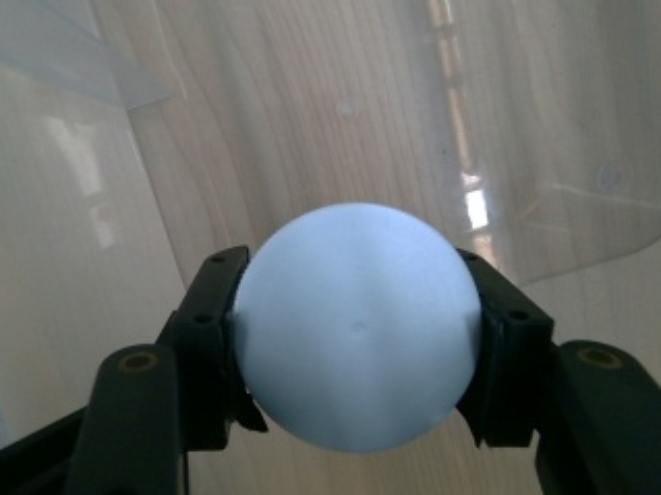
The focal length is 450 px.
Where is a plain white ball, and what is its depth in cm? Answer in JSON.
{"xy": [355, 311], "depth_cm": 7.6}
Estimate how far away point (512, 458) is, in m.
0.166
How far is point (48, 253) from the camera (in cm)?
15.2
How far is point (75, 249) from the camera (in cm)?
15.2
